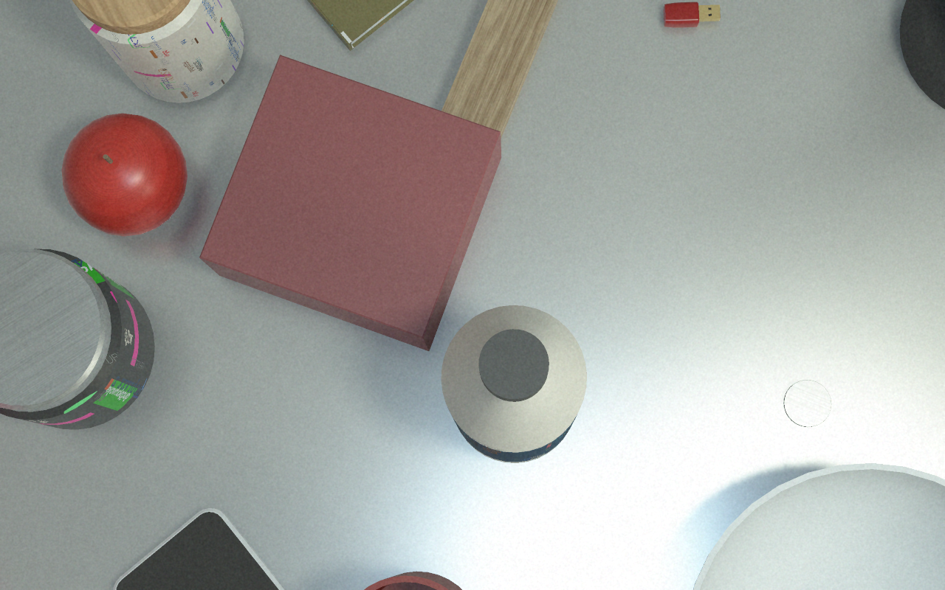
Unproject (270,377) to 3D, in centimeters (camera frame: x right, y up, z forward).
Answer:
(-11.0, -4.5, 84.3)

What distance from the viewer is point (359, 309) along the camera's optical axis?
0.789m

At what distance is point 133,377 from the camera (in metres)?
0.809

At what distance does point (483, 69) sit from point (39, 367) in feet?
0.934

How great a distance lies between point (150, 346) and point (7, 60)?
0.189 metres

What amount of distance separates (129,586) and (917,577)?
414mm

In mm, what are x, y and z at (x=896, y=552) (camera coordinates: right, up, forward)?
(221, -134, 809)

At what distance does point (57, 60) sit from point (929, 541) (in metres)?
0.542

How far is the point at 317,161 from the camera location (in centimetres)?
80.2

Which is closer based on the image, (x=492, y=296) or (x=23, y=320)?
(x=23, y=320)

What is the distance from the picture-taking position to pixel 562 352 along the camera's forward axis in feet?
2.285

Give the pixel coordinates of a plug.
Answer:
[689, 14]

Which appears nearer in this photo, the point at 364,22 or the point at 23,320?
the point at 23,320

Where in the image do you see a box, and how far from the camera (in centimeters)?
(354, 202), 79.8 centimeters

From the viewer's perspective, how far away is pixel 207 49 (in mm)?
806

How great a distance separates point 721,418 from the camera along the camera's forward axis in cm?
83.3

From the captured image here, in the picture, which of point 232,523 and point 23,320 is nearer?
point 23,320

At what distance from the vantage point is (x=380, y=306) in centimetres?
78.9

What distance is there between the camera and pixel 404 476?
83.3cm
